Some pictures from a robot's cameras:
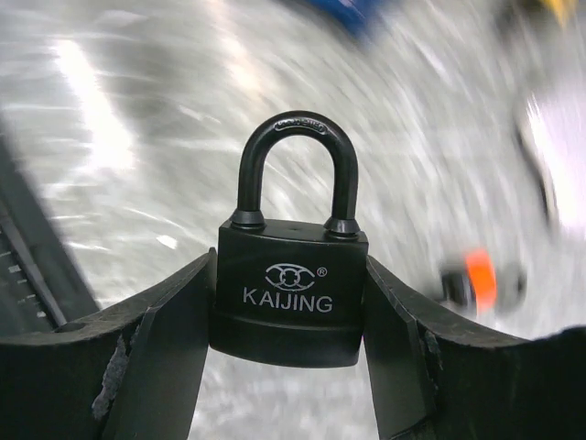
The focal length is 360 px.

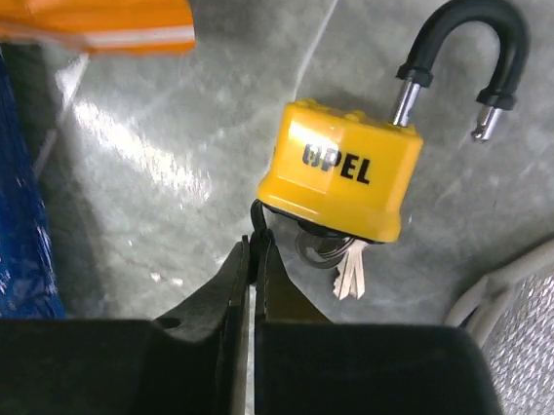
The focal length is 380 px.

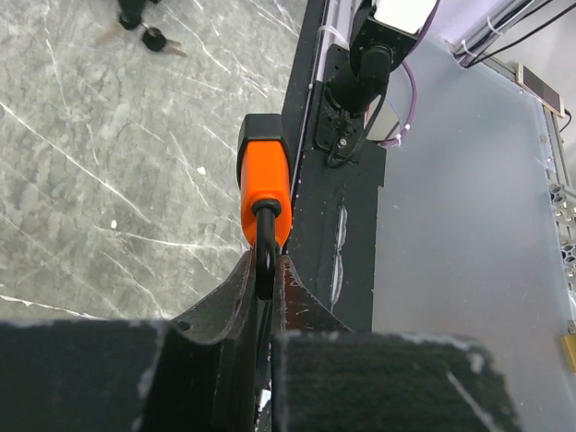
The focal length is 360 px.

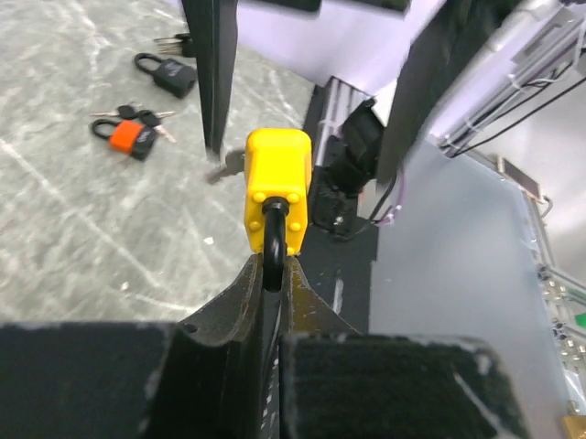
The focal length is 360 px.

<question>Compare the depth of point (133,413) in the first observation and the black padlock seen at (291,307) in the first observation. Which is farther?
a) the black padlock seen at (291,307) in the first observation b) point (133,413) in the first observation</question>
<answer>a)</answer>
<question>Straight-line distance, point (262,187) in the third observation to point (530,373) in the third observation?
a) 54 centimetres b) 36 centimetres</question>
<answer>a)</answer>
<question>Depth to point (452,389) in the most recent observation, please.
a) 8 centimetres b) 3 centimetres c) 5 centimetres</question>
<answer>b)</answer>
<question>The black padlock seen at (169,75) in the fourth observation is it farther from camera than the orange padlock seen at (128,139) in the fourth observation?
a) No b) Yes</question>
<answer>b)</answer>
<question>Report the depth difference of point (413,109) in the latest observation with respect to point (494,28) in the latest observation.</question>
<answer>2 centimetres.</answer>
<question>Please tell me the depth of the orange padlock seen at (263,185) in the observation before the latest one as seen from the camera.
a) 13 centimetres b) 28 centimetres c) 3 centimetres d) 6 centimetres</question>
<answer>a)</answer>
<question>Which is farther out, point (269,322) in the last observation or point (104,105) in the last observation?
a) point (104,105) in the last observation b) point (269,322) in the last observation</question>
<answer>a)</answer>
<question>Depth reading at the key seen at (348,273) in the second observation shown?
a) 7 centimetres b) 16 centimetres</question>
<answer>b)</answer>
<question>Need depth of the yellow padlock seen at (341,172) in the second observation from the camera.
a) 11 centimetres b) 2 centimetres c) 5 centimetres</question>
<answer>a)</answer>
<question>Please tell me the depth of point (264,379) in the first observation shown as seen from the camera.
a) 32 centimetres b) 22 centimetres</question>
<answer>a)</answer>
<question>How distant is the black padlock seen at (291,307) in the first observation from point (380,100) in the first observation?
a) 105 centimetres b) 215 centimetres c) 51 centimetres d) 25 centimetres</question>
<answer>d)</answer>
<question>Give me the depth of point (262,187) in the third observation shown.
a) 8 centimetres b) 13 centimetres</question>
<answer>b)</answer>
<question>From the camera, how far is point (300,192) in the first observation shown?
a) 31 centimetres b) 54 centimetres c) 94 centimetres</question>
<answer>a)</answer>
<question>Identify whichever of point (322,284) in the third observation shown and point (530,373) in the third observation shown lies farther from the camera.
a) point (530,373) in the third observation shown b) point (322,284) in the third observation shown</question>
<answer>a)</answer>
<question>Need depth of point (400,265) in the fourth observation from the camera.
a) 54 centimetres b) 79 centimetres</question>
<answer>a)</answer>
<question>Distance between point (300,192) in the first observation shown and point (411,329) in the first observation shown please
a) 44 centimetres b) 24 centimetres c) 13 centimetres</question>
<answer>b)</answer>
